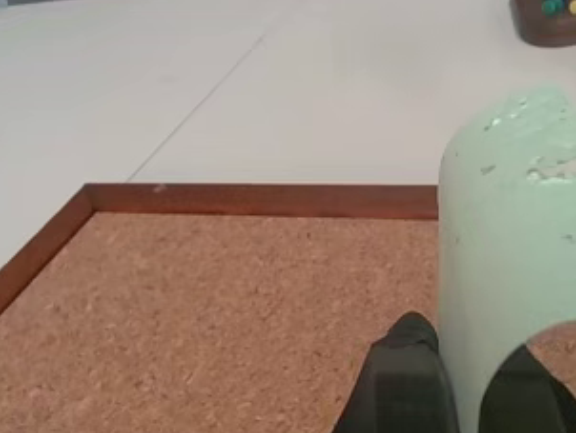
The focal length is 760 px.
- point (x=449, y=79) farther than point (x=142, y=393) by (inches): 5.5
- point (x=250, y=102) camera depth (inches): 15.9
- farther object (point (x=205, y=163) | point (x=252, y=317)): point (x=205, y=163)
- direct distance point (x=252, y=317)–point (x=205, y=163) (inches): 5.4
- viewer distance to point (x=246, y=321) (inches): 9.3
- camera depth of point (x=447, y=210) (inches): 4.1
